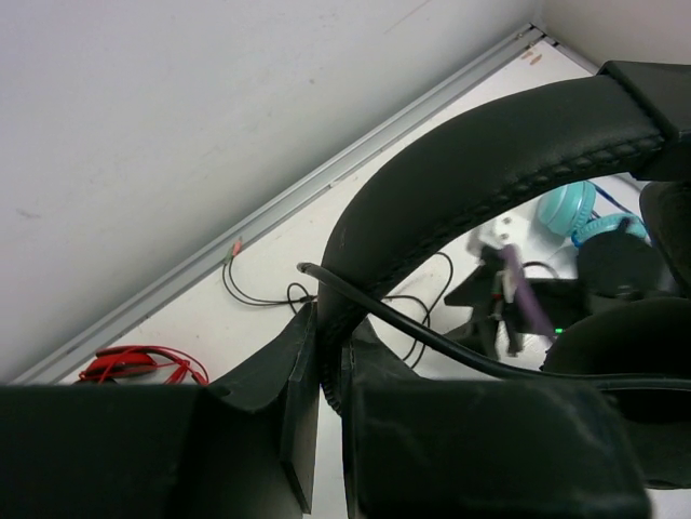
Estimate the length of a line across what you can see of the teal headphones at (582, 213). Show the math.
True span ≈ 11.8 cm
Endpoints: (539, 219), (625, 208)
Apparent span = sqrt((625 - 539)^2 + (219 - 208)^2) = 87 px
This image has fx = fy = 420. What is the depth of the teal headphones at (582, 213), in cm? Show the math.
Distance = focal length * true span / apparent span = 420 * 11.8 / 87 = 57.0 cm
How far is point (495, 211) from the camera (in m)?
0.081
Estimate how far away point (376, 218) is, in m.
0.095
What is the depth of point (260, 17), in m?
0.482
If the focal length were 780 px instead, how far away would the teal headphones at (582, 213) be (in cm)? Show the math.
Distance = focal length * true span / apparent span = 780 * 11.8 / 87 = 105.8 cm
